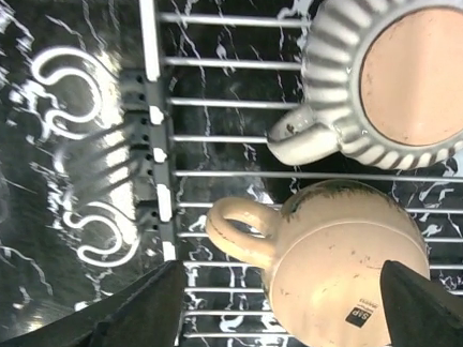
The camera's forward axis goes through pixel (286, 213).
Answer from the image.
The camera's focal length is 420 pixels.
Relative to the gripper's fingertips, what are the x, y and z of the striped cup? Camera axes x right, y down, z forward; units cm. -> 5.4, -8.3, 2.6
